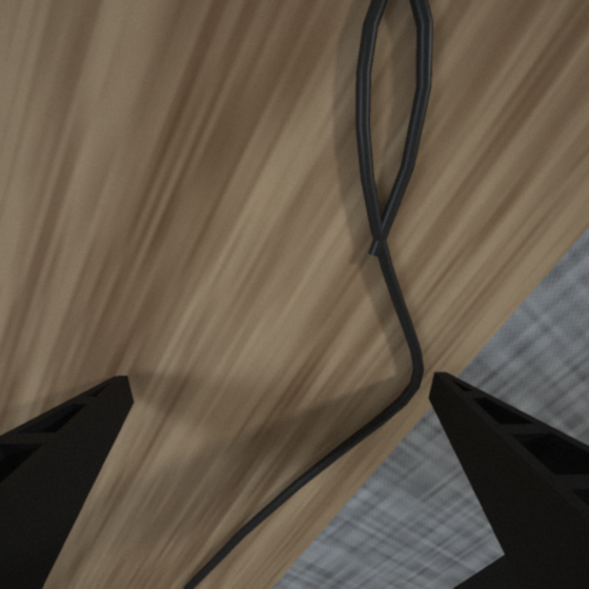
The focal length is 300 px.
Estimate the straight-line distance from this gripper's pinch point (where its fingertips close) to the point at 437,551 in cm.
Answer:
13.4

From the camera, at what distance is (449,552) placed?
155 millimetres

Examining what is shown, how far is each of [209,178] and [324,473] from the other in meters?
0.121

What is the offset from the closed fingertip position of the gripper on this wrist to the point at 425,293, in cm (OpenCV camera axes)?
(4.7, -3.2, -0.4)

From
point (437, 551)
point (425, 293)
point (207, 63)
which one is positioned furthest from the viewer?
point (437, 551)

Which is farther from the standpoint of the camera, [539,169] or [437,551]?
[437,551]

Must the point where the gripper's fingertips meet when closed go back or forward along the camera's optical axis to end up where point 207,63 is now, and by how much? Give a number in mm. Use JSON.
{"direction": "back", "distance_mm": 30}

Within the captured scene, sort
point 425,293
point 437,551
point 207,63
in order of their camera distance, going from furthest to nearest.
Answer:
point 437,551 → point 425,293 → point 207,63

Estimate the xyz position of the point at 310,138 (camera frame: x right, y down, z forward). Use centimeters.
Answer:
(0.4, -4.2, 8.2)

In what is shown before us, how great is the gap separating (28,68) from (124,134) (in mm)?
24

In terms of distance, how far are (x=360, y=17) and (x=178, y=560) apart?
214mm

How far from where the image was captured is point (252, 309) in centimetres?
9.8

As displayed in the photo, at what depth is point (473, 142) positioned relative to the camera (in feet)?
0.278

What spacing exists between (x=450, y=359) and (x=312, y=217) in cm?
7.3

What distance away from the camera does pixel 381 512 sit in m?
0.140

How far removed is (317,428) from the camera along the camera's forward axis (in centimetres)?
11.8

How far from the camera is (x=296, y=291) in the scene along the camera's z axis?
0.319 ft

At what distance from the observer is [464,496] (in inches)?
5.52

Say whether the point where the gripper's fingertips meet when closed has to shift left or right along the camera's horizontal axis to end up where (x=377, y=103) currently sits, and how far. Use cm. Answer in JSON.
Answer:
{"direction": "right", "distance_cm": 2.5}

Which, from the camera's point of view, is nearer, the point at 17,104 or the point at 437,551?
the point at 17,104

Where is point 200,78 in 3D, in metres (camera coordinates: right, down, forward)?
(-0.023, -0.054, 0.075)

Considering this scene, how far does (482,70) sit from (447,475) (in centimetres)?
15.1

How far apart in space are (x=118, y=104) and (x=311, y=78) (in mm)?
49

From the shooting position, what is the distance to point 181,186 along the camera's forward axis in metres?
0.084

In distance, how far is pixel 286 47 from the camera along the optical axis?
74mm

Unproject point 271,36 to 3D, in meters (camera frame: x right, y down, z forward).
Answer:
(-0.005, -0.063, 0.073)
